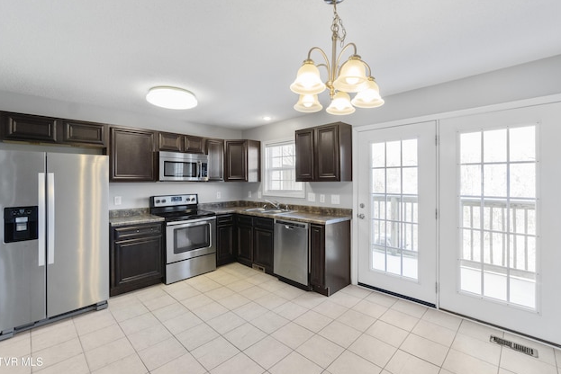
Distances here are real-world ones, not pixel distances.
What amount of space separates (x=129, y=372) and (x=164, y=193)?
2.73m

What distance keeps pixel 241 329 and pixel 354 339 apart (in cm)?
106

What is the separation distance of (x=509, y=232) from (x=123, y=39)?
375 cm

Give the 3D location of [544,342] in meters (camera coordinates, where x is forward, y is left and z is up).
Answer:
(2.18, -2.33, -1.38)

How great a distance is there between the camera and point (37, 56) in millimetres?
2179

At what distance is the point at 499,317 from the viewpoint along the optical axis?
240 cm

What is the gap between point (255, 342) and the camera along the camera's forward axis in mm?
2243

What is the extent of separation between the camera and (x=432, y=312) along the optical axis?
2731 mm

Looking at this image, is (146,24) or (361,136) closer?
(146,24)

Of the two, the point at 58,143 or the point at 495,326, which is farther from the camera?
the point at 58,143

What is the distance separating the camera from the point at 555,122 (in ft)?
7.01

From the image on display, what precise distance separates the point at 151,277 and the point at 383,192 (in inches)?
130

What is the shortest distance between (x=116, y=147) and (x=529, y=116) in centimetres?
462

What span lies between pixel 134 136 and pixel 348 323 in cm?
361

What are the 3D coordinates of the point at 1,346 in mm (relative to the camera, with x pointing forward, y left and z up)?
(2225, 2448, -1403)

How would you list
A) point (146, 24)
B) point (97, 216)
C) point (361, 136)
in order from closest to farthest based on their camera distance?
1. point (146, 24)
2. point (97, 216)
3. point (361, 136)

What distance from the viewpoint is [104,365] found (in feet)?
6.46

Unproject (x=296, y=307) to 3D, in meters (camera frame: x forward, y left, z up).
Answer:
(2.85, -0.19, -1.38)

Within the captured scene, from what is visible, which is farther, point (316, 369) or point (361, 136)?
point (361, 136)

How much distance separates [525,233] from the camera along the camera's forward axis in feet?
7.47

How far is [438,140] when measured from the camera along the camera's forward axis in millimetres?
2736

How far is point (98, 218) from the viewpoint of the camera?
2.86m

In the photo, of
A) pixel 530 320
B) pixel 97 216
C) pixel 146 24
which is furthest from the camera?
pixel 97 216
